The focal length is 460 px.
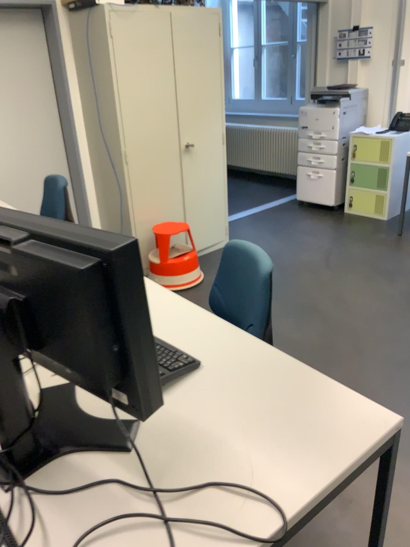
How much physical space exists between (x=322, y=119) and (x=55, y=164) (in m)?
2.70

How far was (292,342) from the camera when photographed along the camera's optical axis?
2668 millimetres

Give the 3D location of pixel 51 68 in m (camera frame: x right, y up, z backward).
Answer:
(-1.13, 1.47, -3.39)

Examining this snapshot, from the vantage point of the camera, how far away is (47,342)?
0.90m

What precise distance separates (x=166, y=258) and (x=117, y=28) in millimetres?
1572

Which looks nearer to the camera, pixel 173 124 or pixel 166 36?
pixel 166 36

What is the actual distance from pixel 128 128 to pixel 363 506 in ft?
8.74

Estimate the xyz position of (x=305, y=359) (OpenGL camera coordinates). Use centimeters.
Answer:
(55, -50, -251)

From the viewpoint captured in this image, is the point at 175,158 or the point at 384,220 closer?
the point at 175,158

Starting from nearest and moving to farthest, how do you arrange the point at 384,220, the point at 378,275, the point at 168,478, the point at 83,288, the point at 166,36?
1. the point at 83,288
2. the point at 168,478
3. the point at 166,36
4. the point at 378,275
5. the point at 384,220

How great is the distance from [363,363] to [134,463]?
5.84ft

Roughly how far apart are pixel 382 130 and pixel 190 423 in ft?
13.7

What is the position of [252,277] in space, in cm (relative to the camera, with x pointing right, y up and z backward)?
(17, -4, -163)

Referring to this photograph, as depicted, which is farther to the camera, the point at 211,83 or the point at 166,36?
the point at 211,83

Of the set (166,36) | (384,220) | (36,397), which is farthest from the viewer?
(384,220)

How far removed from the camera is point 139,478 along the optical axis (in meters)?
0.94

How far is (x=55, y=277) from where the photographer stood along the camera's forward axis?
2.57 ft

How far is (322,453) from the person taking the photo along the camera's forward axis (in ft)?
3.21

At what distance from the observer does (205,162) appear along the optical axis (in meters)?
3.78

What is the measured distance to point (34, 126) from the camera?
11.4ft

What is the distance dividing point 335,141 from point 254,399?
13.2 feet

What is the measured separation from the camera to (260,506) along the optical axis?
2.84 ft

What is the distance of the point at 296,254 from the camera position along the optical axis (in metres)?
3.86
